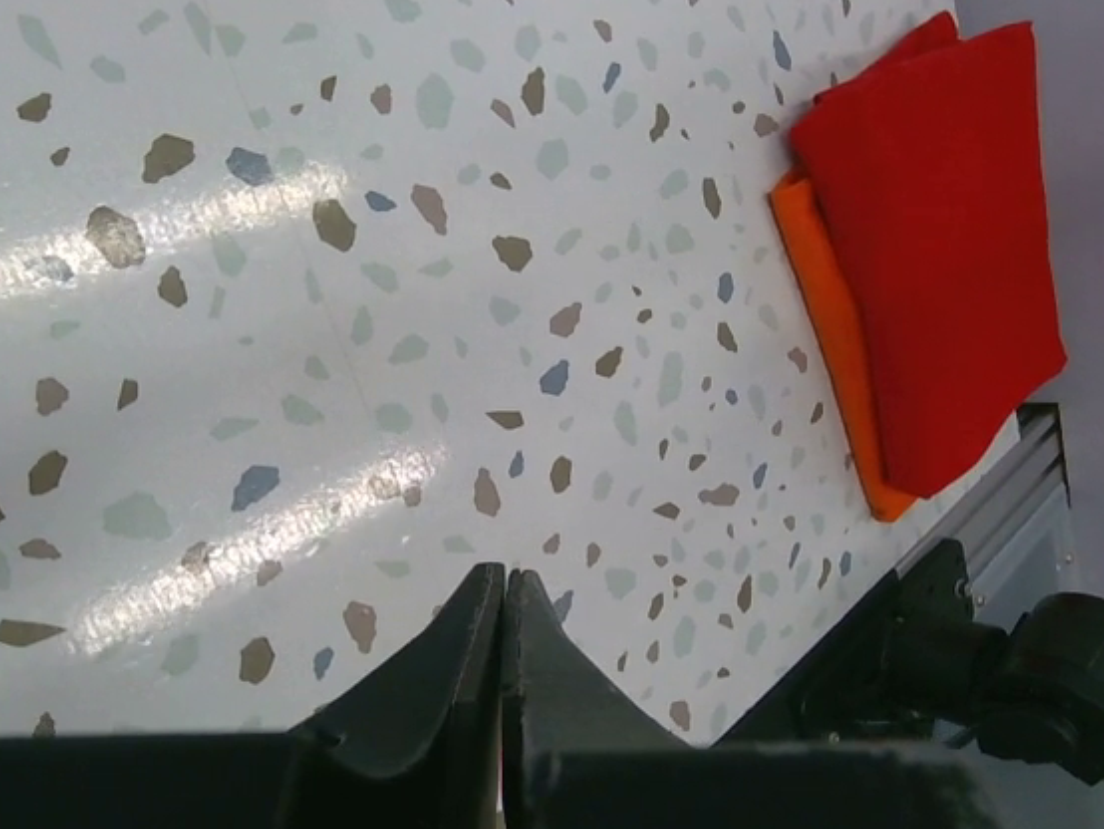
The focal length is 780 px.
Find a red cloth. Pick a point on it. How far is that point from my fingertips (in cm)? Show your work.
Where the fingertips would meet: at (505, 581), depth ≈ 14.8 cm
Red cloth: at (919, 156), depth ≈ 41.9 cm
Forward = object depth − fingertip depth = 41.9 − 14.8 = 27.1 cm
Right of the fingertips ≈ 21.0 cm
Down from the fingertips ≈ -18.6 cm
Total distance = √(forward² + right² + down²) = √(27.1² + 21.0² + (-18.6)²) = 39.0 cm
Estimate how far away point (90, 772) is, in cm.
3.2
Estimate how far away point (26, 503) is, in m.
0.23
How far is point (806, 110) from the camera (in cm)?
43.5
